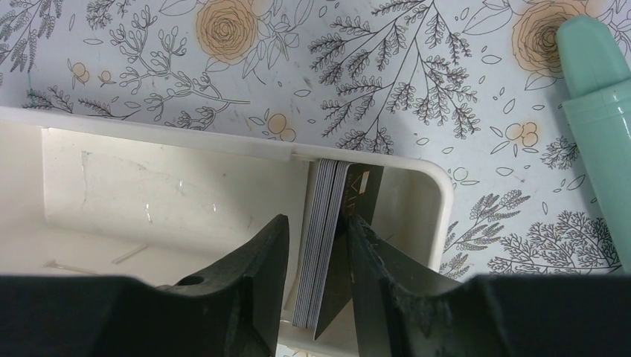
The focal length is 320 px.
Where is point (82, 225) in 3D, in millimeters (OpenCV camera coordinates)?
(-170, 31, 229)

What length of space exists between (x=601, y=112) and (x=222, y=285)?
0.585 feet

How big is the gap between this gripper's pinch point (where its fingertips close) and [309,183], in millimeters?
32

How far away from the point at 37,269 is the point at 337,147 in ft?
0.607

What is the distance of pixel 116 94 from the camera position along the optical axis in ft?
0.695

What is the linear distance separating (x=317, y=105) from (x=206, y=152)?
0.077 meters

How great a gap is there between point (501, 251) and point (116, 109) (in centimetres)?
26.2

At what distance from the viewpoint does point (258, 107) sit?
199mm

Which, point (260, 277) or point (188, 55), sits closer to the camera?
point (260, 277)

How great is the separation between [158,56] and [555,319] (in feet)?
0.762

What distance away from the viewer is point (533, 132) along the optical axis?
0.177 m

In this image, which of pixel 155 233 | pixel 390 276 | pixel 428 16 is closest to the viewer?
pixel 390 276

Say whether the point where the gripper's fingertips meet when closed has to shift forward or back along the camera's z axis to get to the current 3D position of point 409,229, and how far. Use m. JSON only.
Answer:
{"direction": "forward", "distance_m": 0.025}

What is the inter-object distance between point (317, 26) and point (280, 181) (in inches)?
3.68

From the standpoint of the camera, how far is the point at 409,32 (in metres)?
0.179

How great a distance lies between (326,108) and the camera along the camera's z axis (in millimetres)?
193

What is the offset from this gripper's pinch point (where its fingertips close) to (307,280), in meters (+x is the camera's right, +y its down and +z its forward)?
(-0.004, 0.026, -0.004)

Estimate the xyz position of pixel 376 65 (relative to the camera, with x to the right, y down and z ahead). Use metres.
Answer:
(0.033, -0.067, 0.184)

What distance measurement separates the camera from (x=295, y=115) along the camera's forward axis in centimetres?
19.6

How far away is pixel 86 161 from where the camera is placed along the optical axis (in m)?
0.219

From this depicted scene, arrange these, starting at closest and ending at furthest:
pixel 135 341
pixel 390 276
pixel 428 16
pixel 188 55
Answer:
pixel 135 341 → pixel 390 276 → pixel 428 16 → pixel 188 55

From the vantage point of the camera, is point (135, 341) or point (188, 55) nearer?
point (135, 341)

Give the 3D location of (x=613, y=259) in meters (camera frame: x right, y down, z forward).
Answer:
(0.169, 0.044, 0.182)

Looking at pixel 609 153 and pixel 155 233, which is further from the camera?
pixel 155 233

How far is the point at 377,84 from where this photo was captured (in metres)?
0.186

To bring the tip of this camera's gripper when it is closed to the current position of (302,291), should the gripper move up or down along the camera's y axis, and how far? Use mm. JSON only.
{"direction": "down", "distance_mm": 31}

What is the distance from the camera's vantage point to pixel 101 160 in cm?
21.7
